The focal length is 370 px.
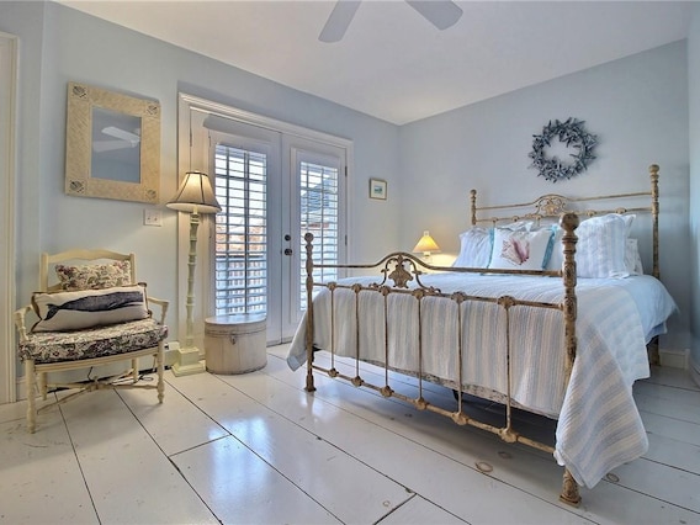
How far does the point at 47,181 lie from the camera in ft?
7.72

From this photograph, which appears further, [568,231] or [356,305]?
[356,305]

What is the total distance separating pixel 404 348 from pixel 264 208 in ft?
6.67

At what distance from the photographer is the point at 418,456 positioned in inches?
61.9

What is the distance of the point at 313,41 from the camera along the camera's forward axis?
9.06 feet

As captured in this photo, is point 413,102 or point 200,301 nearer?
point 200,301

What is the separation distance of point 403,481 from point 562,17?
2.97 metres

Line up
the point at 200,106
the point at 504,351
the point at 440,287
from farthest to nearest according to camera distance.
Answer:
the point at 200,106, the point at 440,287, the point at 504,351

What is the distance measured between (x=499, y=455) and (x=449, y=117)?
3.61 metres

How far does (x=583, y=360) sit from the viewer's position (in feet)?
3.96

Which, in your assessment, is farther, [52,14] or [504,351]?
[52,14]

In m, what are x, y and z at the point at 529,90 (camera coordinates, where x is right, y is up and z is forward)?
(1.72, 1.65, 3.52)

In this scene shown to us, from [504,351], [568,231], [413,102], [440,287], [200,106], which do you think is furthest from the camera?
[413,102]

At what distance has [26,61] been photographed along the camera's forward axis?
7.23 ft

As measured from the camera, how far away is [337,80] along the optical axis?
134 inches

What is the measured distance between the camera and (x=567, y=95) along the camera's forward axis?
129 inches

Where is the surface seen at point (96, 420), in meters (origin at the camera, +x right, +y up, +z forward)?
(-1.32, -0.83, 1.95)

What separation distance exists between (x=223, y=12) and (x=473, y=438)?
9.63 ft

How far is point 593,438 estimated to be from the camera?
1193 mm

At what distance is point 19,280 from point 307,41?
8.11 feet

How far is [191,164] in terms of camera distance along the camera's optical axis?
2.94m

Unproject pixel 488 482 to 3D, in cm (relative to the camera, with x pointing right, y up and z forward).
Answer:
(52, -83, 138)

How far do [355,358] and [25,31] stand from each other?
108 inches
